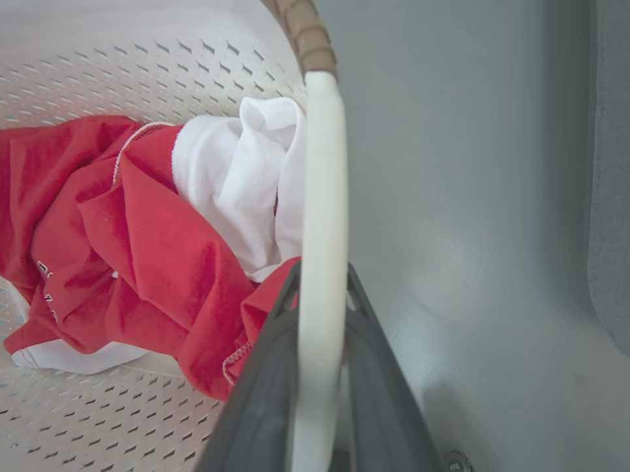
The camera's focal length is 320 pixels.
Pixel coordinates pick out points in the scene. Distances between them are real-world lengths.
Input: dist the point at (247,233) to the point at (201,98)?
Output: Around 0.081 meters
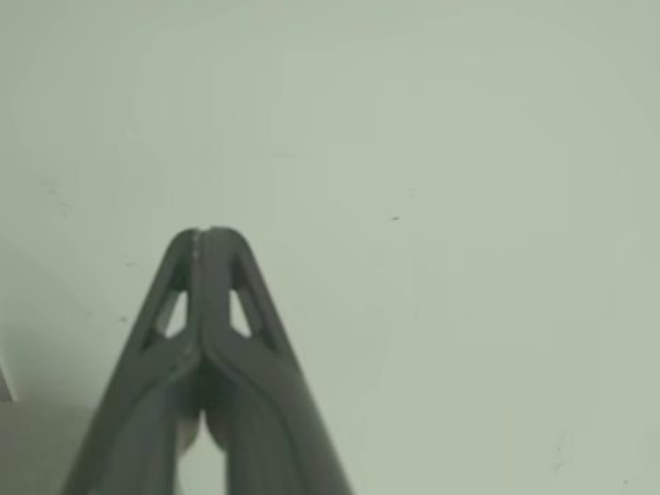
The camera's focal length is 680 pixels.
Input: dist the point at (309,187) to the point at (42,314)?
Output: Around 0.355 meters
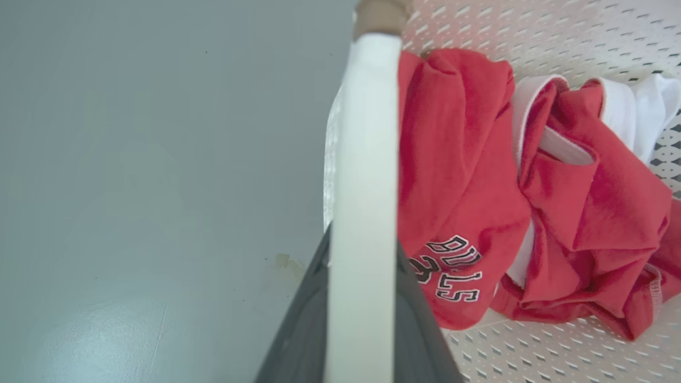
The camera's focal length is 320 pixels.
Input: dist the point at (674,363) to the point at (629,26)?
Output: Around 0.196 meters
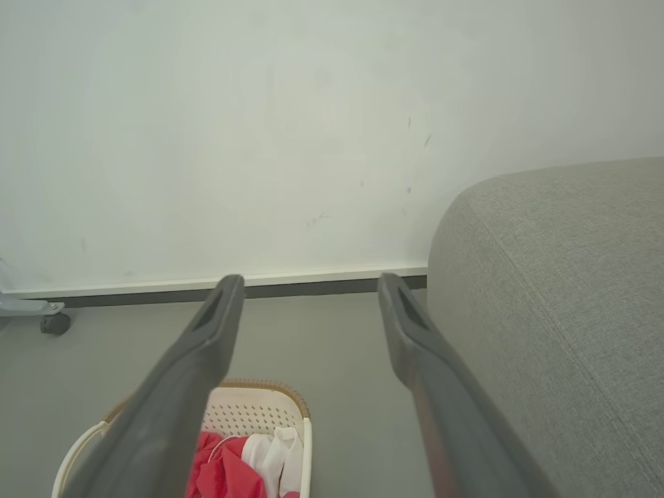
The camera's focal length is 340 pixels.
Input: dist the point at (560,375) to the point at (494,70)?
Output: Around 0.481 meters
